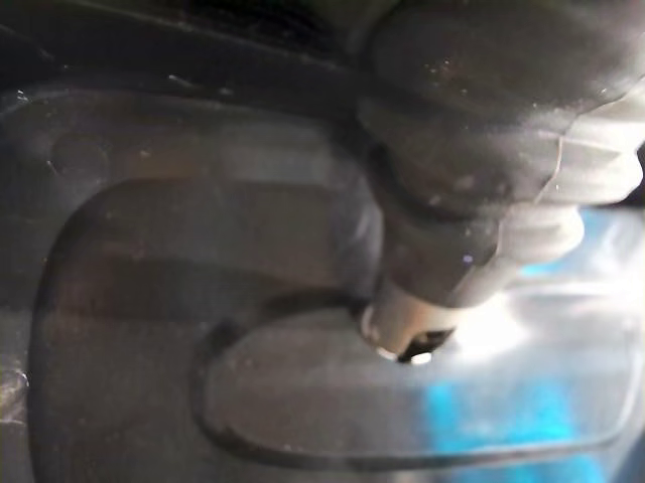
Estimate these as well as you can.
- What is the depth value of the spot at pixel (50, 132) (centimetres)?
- Its depth is about 8.1cm.
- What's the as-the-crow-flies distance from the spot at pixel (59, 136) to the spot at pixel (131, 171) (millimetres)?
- approx 20mm
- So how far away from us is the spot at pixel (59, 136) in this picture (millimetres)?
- Somewhere near 82mm.
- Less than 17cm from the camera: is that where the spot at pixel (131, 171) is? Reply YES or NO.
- YES
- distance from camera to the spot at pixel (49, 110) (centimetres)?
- I'd say 8.1cm.
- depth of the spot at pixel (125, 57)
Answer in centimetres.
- That's 7.6cm.
